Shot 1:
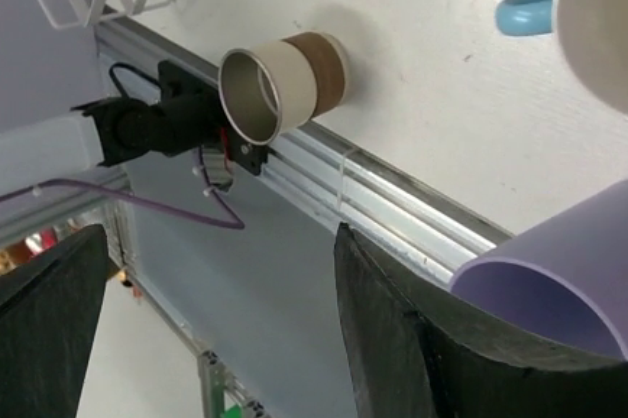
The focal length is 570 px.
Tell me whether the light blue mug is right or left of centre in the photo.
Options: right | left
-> right
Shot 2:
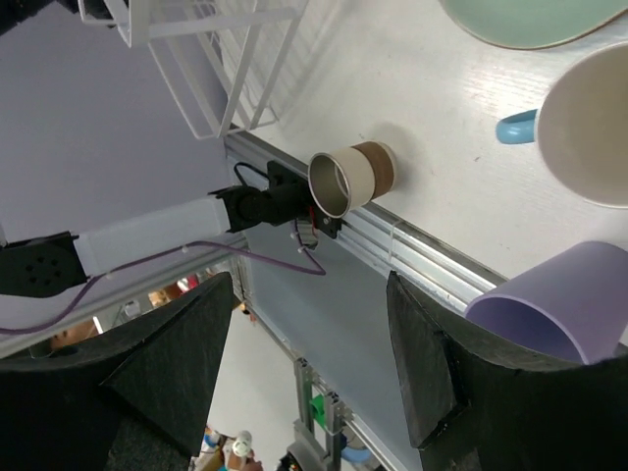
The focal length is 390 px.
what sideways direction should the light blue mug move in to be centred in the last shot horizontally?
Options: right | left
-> left
